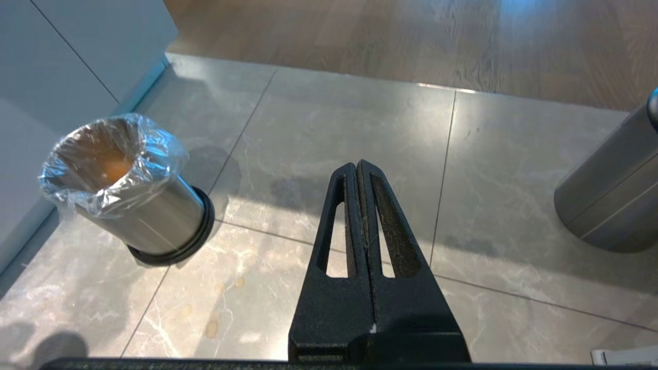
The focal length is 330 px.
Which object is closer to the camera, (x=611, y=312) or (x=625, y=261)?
(x=611, y=312)

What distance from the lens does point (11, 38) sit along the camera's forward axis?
678mm

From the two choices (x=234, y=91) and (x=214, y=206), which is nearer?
(x=214, y=206)

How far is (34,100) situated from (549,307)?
1.211m

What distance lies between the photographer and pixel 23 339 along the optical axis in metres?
0.730

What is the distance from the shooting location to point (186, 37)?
124.1 cm

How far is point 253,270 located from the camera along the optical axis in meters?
0.765

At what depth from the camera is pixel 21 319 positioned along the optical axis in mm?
754

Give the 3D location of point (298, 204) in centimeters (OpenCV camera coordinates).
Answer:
(-8.2, 4.0, 84.3)

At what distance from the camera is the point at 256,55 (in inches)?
45.32

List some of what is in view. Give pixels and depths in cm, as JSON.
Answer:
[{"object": "trash bin", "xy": [123, 190], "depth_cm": 56.5}]

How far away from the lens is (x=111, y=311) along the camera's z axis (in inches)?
29.27

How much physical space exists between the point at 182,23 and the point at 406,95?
942 millimetres

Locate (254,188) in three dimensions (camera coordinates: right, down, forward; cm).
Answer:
(-20.3, 0.0, 87.9)

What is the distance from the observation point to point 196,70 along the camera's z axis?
1.137 metres

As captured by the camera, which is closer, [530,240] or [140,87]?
[530,240]

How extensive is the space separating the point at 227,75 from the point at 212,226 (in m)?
0.552

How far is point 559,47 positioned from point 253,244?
1.127 metres
